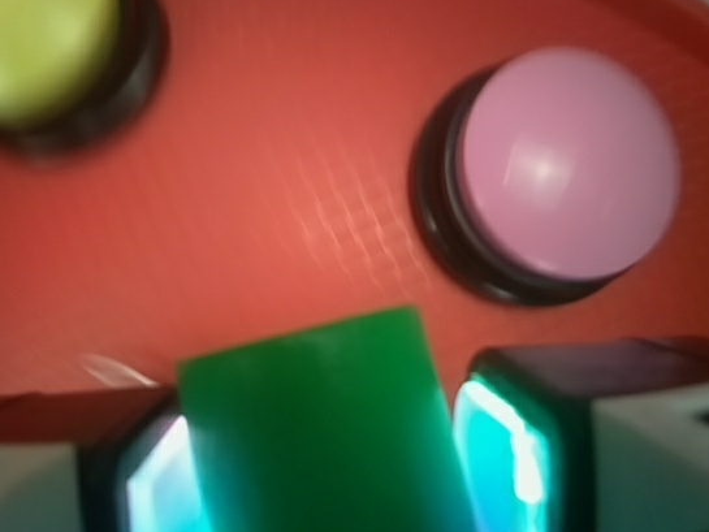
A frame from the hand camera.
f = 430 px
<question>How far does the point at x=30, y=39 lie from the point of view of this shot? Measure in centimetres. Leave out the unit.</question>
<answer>11.9</answer>
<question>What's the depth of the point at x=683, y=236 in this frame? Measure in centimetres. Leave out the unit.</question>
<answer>17.0</answer>
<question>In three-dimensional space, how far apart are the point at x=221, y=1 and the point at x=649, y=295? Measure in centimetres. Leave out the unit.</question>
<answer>20.2</answer>
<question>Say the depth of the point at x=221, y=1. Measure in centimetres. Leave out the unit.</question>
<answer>15.8</answer>
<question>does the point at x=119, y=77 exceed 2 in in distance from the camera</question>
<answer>Yes.</answer>
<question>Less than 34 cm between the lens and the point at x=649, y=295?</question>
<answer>Yes.</answer>
